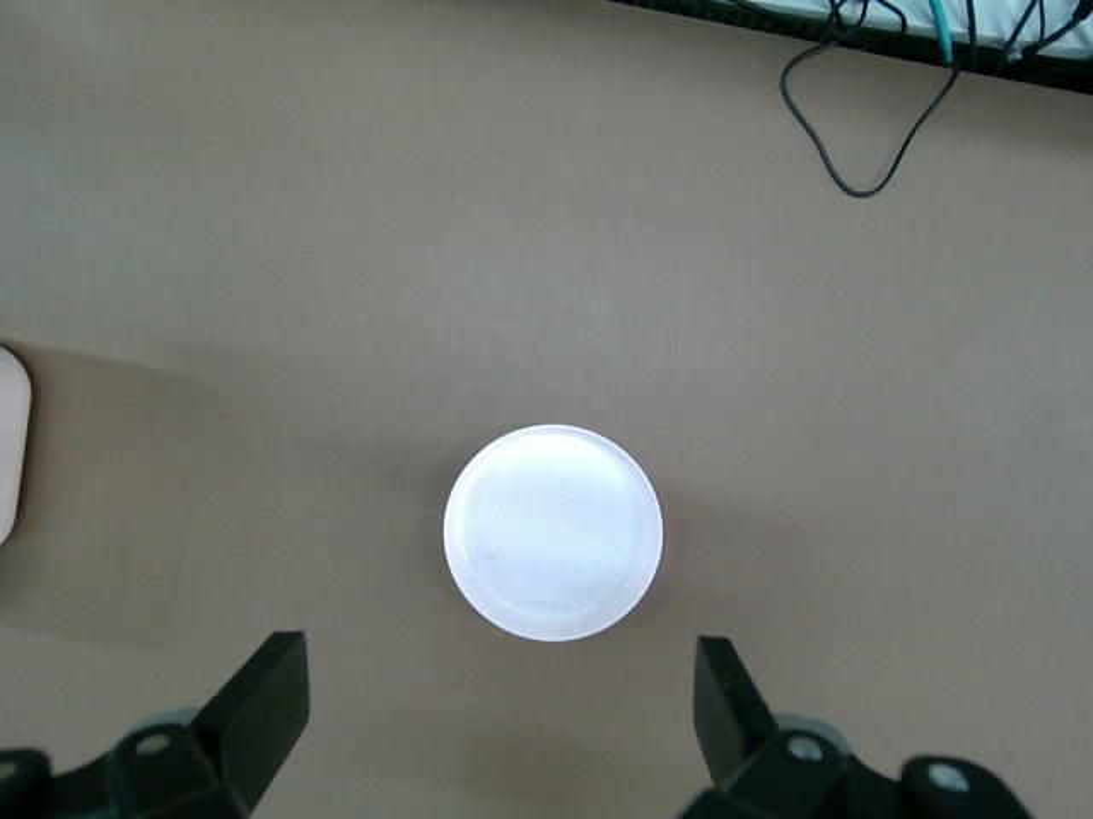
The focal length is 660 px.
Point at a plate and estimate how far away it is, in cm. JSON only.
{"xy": [552, 516], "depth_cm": 56.5}
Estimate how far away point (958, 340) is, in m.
0.555
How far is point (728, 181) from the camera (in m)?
0.557
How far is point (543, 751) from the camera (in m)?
0.580
